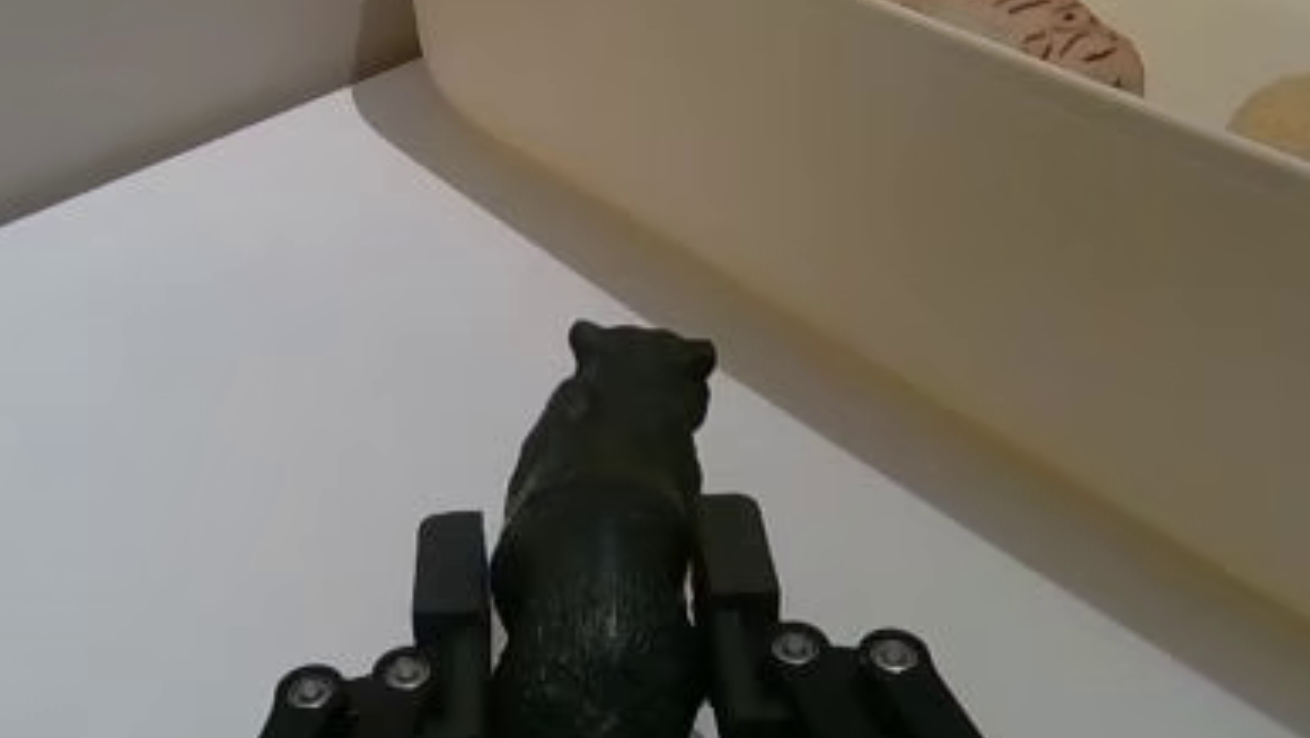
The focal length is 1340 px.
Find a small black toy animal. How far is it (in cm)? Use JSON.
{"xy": [597, 573], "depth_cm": 15.8}
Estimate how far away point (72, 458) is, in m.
0.23
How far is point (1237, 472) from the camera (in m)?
0.19
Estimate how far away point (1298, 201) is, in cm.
16.2
